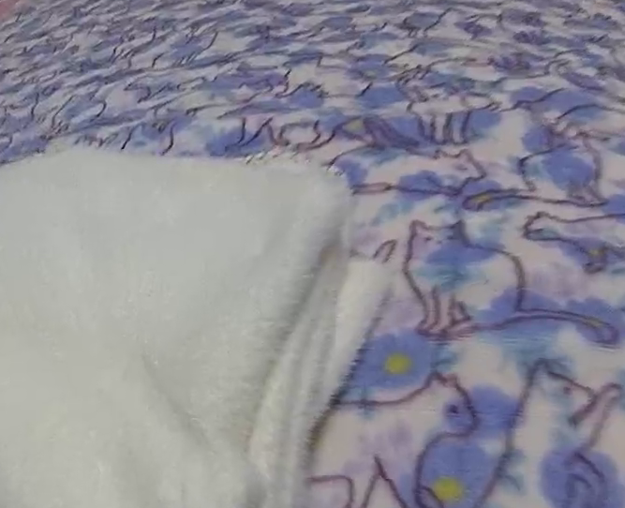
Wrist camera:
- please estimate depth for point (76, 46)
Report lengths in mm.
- 773 millimetres.
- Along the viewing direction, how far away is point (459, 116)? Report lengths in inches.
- 18.3 inches.
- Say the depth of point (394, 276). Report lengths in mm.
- 328 millimetres.
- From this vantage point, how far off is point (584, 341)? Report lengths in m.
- 0.274 metres.
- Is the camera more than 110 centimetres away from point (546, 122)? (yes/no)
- No.
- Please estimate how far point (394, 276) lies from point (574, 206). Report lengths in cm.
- 15.3 centimetres.
